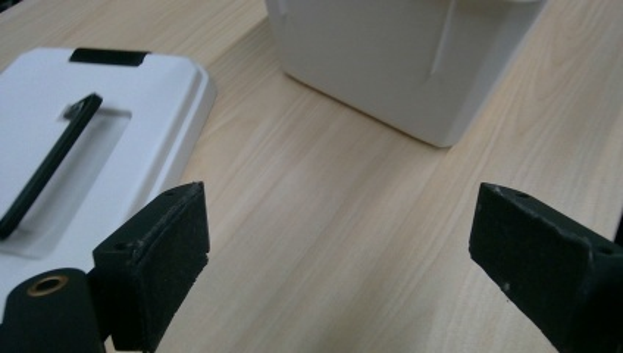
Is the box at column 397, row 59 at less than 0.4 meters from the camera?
Yes
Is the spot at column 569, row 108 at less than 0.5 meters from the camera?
Yes
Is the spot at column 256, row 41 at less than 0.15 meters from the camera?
No
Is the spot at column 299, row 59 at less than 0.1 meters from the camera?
No
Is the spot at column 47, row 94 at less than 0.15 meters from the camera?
No
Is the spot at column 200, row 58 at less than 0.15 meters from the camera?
No
